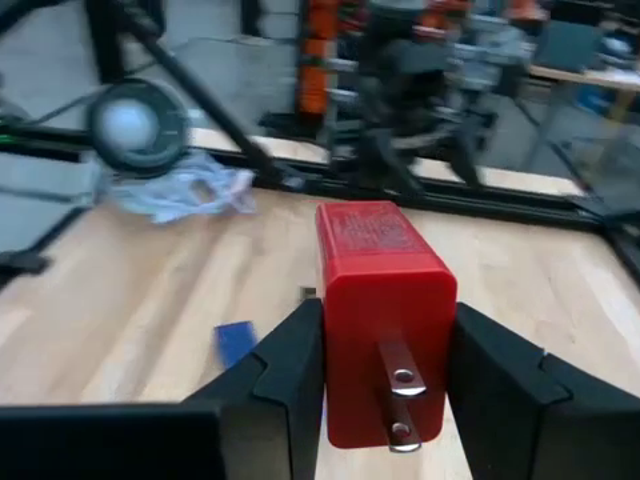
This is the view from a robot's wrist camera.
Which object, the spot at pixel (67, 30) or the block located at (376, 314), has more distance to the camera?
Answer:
The spot at pixel (67, 30) is the farther one.
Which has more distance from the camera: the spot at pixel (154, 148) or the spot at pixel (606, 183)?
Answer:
The spot at pixel (606, 183) sits farther back.
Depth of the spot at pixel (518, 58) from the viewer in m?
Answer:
Maybe 1.93 m.
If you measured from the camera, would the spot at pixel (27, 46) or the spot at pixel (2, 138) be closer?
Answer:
Should be the spot at pixel (2, 138).
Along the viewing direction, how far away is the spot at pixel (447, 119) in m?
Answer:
Depth: 0.43 m.
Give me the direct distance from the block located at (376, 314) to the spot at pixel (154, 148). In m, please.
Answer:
About 0.49 m, straight-line.
